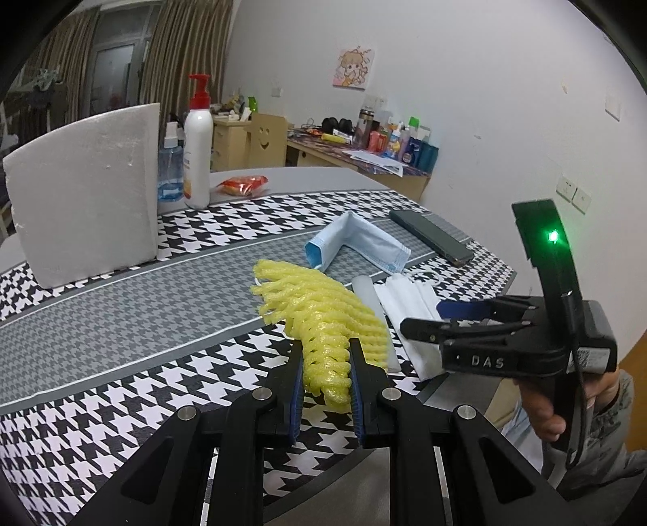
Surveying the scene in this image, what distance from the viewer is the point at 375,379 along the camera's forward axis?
8.9 cm

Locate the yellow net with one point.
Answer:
(320,312)

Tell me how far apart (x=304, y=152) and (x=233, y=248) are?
0.861 meters

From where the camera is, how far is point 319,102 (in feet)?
4.810

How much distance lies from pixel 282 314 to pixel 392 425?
0.234ft

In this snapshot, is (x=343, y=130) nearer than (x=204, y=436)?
No

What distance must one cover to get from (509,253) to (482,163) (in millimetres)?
432

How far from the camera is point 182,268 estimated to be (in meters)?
0.223

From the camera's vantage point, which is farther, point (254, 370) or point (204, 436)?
point (254, 370)

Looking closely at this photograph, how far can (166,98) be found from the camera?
213.0cm

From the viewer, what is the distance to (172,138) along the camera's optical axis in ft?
0.901

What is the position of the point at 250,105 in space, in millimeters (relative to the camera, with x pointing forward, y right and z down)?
(2011, -766, -1807)

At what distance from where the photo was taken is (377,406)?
0.249ft

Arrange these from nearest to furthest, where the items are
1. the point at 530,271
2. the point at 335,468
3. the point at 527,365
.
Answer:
the point at 527,365, the point at 335,468, the point at 530,271

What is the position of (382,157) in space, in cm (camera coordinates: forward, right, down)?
(102.5, 26.3, -57.0)

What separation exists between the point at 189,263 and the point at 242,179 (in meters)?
0.209

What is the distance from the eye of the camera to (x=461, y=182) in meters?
0.995

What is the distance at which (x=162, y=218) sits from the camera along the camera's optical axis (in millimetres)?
286
